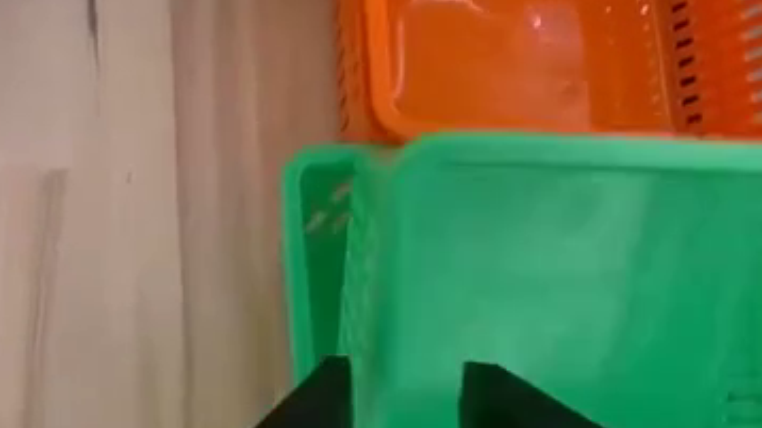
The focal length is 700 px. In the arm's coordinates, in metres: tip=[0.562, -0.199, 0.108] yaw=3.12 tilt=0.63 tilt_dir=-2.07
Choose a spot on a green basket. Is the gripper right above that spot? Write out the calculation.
Green basket: at (743, 294)
Going straight down, the gripper lands at: (280, 388)
Error right in the picture ≈ 0.118 m
Error up in the picture ≈ 0.027 m
Picture right, in the arm's axes = (cos(yaw), sin(yaw)) = (cos(3.12), sin(3.12)) = (-1.000, 0.022)
Picture up, in the arm's axes = (-sin(yaw), cos(yaw)) = (-0.022, -1.000)
Move = error right × picture right + error up × picture up = 0.118 × (-1.000, 0.022) + 0.027 × (-0.022, -1.000) = (-0.119, -0.024) m
Target = tip + move = (0.562, -0.199) + (-0.119, -0.024) = (0.443, -0.223) m
Distance to move = √((-0.119)² + (-0.024)²) = 0.121 m
Lined up (within 0.02 m)? 0.121 ≥ 0.02, so no
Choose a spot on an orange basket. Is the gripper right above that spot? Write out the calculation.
Orange basket: at (569, 3)
Going straight down, the gripper lands at: (280, 388)
Error right in the picture ≈ 0.099 m
Error up in the picture ≈ 0.136 m
Picture right, in the arm's axes = (cos(yaw), sin(yaw)) = (cos(3.12), sin(3.12)) = (-1.000, 0.022)
Picture up, in the arm's axes = (-sin(yaw), cos(yaw)) = (-0.022, -1.000)
Move = error right × picture right + error up × picture up = 0.099 × (-1.000, 0.022) + 0.136 × (-0.022, -1.000) = (-0.102, -0.134) m
Target = tip + move = (0.562, -0.199) + (-0.102, -0.134) = (0.460, -0.333) m
Distance to move = √((-0.102)² + (-0.134)²) = 0.168 m
Lined up (within 0.02 m)? 0.168 ≥ 0.02, so no
